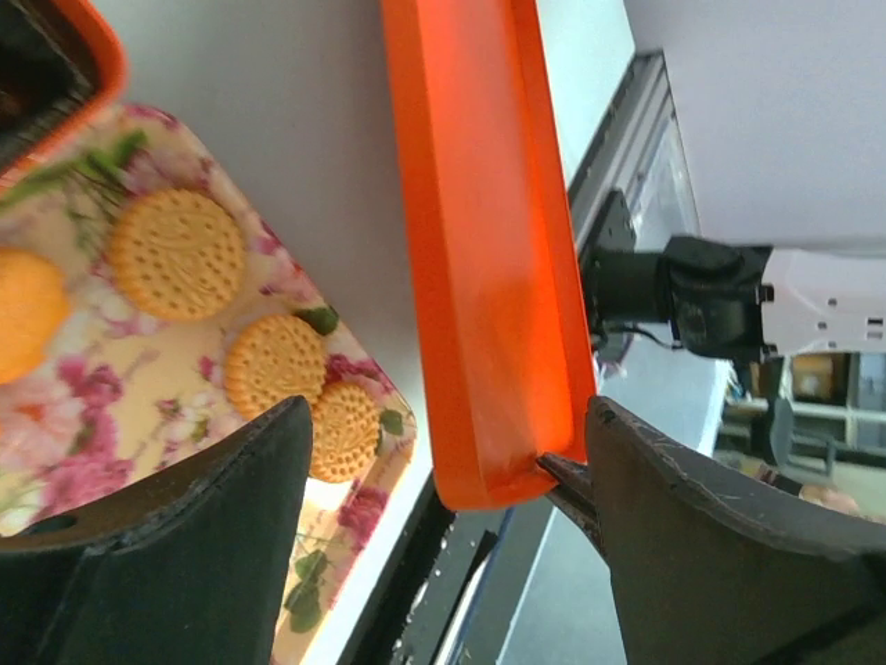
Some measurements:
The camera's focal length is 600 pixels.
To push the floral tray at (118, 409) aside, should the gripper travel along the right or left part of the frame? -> left
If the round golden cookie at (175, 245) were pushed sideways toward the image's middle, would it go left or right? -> right
